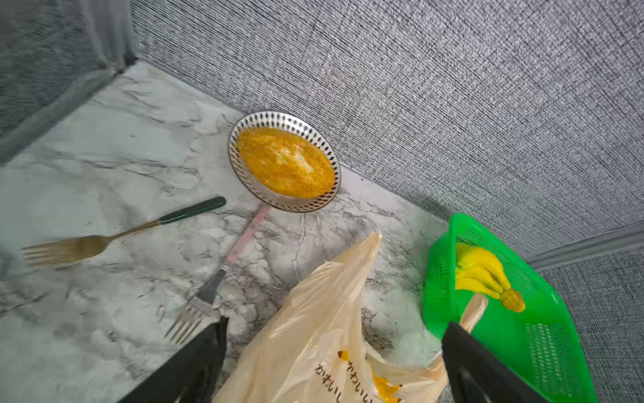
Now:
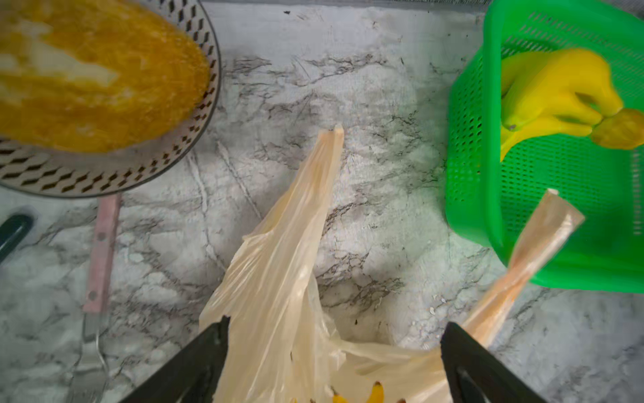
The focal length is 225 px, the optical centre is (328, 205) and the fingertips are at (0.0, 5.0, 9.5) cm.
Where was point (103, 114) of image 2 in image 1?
[299, 180]
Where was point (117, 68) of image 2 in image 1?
[314, 169]
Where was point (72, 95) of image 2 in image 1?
[298, 170]
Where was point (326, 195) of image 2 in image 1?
[371, 260]
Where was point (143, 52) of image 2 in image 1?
[323, 169]
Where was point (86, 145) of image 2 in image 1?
[280, 186]
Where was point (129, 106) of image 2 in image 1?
[308, 182]
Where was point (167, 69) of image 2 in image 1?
[325, 177]
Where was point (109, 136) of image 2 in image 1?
[291, 187]
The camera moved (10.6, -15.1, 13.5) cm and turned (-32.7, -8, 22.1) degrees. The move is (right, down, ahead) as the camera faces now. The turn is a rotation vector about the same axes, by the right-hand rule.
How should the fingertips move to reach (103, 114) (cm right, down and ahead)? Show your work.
Same point in image 1: (299, 180)
Lens distortion: small
Without the rotation = (299, 180) rotated by (32.7, 8, -22.1) degrees = (289, 39)
Parallax in x = 289 − 103 = 186 px
Pixels from centre = 289 − 328 = -39 px
Depth = (focal length × move right − pixels from centre × move ahead) ÷ parallax = (225 × 10.6 − (-39) × 13.5) ÷ 186 = (2385 − (-526.5)) ÷ 186 = 2911.5 ÷ 186 = 15.7 cm
Right of the camera ≈ -15.8 cm
Down from the camera ≈ -5.9 cm
Offset = (right, down, depth) − fingertips = (-15.8, -5.9, 15.7) − (0.0, 5.0, 9.5) = (-15.8, -10.9, 6.2) cm
Between the fingers? no
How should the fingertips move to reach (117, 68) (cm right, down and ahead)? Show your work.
Same point in image 1: (314, 169)
Lens distortion: small
Without the rotation = (314, 169) rotated by (32.7, 8, -22.1) degrees = (300, 13)
Parallax in x = 300 − 117 = 183 px
Pixels from centre = 300 − 328 = -28 px
Depth = (focal length × move right − pixels from centre × move ahead) ÷ parallax = (225 × 10.6 − (-28) × 13.5) ÷ 183 = (2385 − (-378)) ÷ 183 = 2763 ÷ 183 = 15.1 cm
Right of the camera ≈ -14.2 cm
Down from the camera ≈ -8.6 cm
Offset = (right, down, depth) − fingertips = (-14.2, -8.6, 15.1) − (0.0, 5.0, 9.5) = (-14.2, -13.6, 5.6) cm
Between the fingers? no
